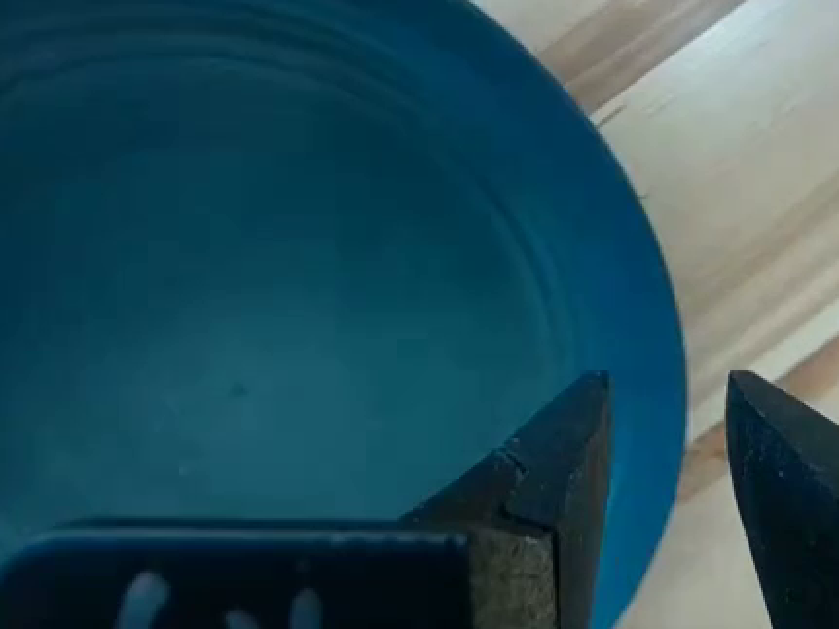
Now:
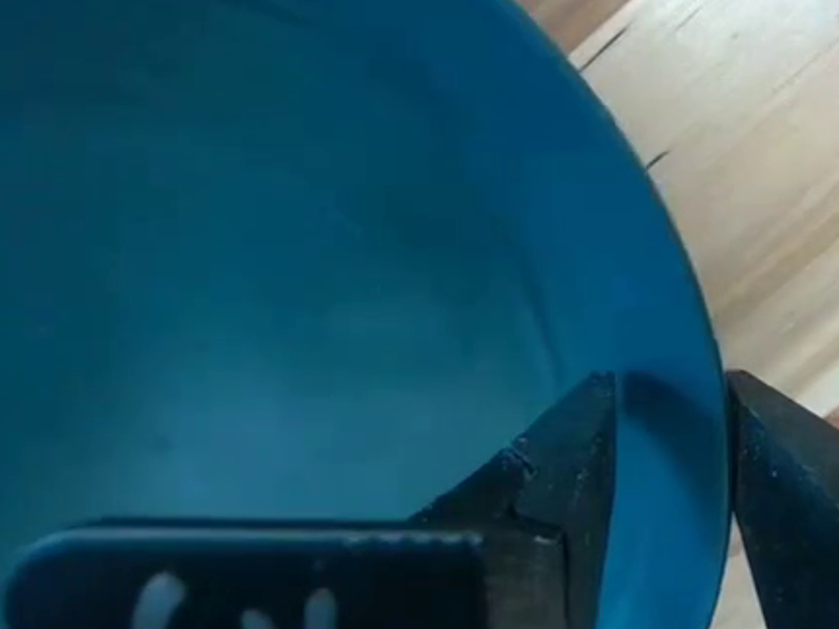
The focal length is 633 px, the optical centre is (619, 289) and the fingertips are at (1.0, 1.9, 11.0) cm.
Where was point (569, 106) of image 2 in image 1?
[586, 150]
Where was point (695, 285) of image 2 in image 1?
[668, 290]
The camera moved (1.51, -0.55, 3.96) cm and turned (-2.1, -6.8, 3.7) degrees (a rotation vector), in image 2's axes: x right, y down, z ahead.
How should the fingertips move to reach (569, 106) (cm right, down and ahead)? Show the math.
Same point in image 1: (586, 150)
Lens distortion: small
Corrected for the turn = (586, 150) rotated by (2.1, 6.8, -3.7) degrees = (651, 125)
Parallax in x = 651 - 569 = 82 px
Pixels from centre = 651 - 619 = 32 px
Depth = (focal length * move right - pixels from centre * move ahead) / parallax = (633 * 1.51 - 32 * 3.96) / 82 = (955.83 - 126.72) / 82 = 829.11 / 82 = 10.1 cm
Right of the camera = (x - centre x) * depth / focal length = (569 - 619) * 10.1 / 633 = -0.8 cm
Down from the camera = (y - centre y) * depth / focal length = (106 - 289) * 10.1 / 633 = -2.9 cm
Offset = (right, down, depth) - fingertips = (-0.8, -2.9, 10.1) - (1.0, 1.9, 11.0) = (-1.8, -4.8, -0.9) cm
If I closed now, would that point be between the fingertips? no
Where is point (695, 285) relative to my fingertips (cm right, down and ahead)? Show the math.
Same point in image 1: (668, 290)
Lens distortion: small
Corrected for the turn = (668, 290) rotated by (2.1, 6.8, -3.7) degrees = (744, 261)
Parallax in x = 744 - 695 = 49 px
Pixels from centre = 744 - 619 = 125 px
Depth = (focal length * move right - pixels from centre * move ahead) / parallax = (633 * 1.51 - 125 * 3.96) / 49 = (955.83 - 495) / 49 = 460.83 / 49 = 9.4 cm
Right of the camera = (x - centre x) * depth / focal length = (695 - 619) * 9.4 / 633 = 1.1 cm
Down from the camera = (y - centre y) * depth / focal length = (285 - 289) * 9.4 / 633 = -0.1 cm
Offset = (right, down, depth) - fingertips = (1.1, -0.1, 9.4) - (1.0, 1.9, 11.0) = (0.1, -2.0, -1.6) cm
If I closed now, would that point be between the fingertips? no
